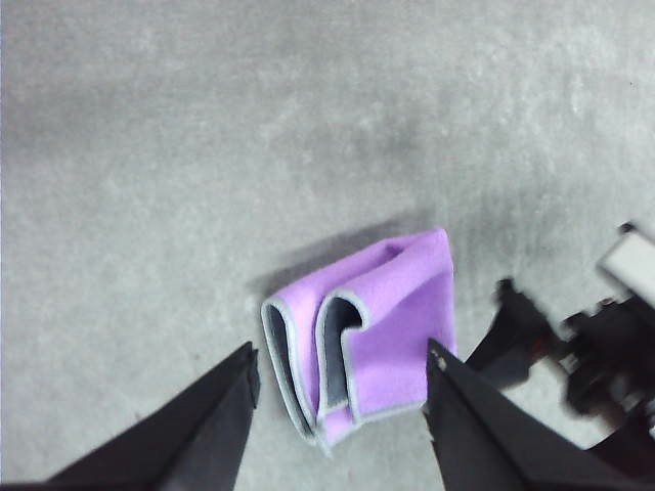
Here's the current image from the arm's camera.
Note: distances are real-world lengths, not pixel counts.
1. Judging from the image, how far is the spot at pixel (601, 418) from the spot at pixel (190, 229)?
24.4 cm
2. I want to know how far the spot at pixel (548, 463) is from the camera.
7.3 cm
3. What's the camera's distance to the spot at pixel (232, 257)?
28.1 cm
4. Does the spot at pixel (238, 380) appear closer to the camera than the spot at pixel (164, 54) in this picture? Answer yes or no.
yes
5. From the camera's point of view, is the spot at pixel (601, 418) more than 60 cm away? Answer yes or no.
no
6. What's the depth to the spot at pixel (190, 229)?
26.7 cm
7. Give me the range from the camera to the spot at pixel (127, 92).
24.6 cm
